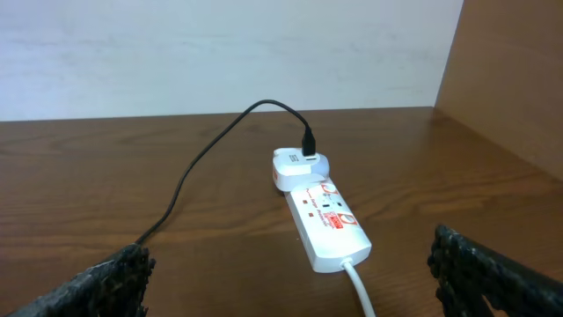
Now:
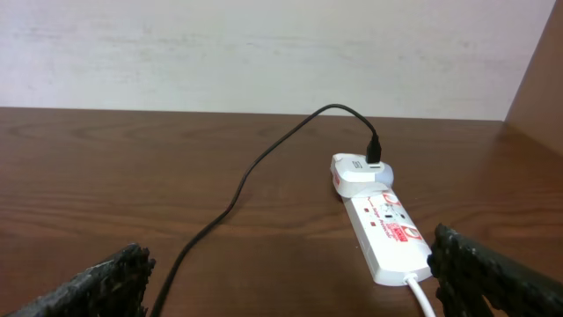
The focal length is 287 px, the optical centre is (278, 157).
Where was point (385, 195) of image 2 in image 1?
[323, 185]
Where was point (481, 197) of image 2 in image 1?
[413, 178]
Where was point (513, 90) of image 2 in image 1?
[438, 77]
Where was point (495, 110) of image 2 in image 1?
[425, 97]
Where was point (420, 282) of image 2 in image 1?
[355, 265]
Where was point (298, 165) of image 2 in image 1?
[241, 163]
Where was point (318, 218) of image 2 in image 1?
[259, 215]
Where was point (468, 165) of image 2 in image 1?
[402, 149]
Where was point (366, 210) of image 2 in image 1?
[304, 201]
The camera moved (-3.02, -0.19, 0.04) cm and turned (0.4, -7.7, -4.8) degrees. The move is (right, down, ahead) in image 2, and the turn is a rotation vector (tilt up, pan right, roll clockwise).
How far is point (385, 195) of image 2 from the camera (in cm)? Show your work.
Match in image 1: (323, 185)
Lens distortion: small
Without the rotation = (323, 185) rotated by (-0.4, 7.7, 4.8) degrees = (361, 193)
Shift in x = 361 − 385 = -24 px
Pixels from centre = 361 − 278 = 83 px
Depth = (focal length × move right − pixels from centre × move ahead) / shift = (287 × (-3.02) − 83 × 0.04) / (-24) = (-866.74 − 3.32) / (-24) = -870.06 / (-24) = 36.3 cm
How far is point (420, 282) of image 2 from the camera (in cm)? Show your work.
Match in image 1: (355, 265)
Lens distortion: small
Without the rotation = (355, 265) rotated by (-0.4, 7.7, 4.8) degrees = (388, 280)
Shift in x = 388 − 420 = -32 px
Pixels from centre = 388 − 278 = 110 px
Depth = (focal length × move right − pixels from centre × move ahead) / shift = (287 × (-3.02) − 110 × 0.04) / (-32) = (-866.74 − 4.4) / (-32) = -871.14 / (-32) = 27.2 cm
